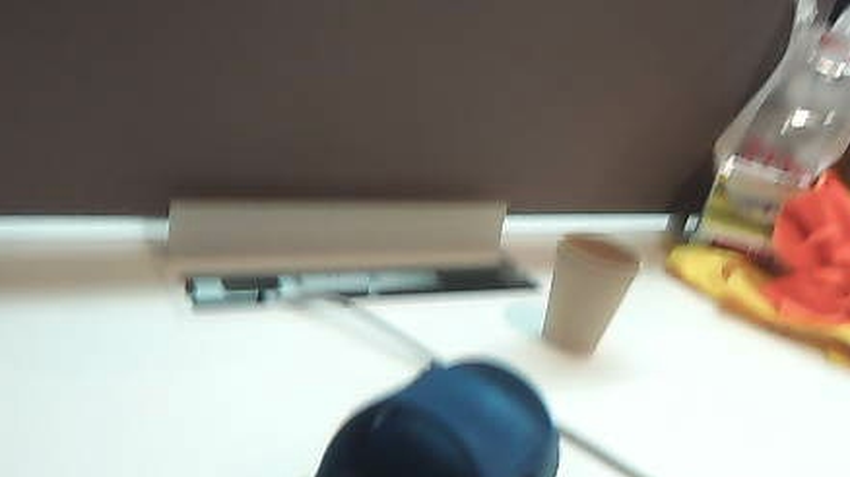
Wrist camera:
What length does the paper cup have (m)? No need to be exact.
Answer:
Looks like 0.11 meters.
